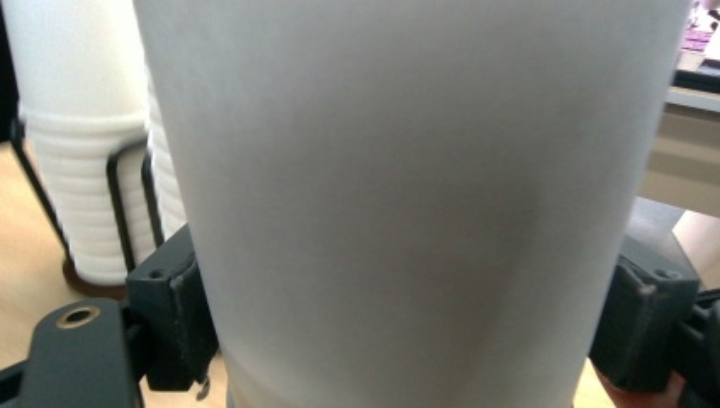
the cup seen at column 408, row 186 observed depth: 4cm
point column 119, row 252 depth: 27cm
point column 119, row 356 distance from lens: 5cm
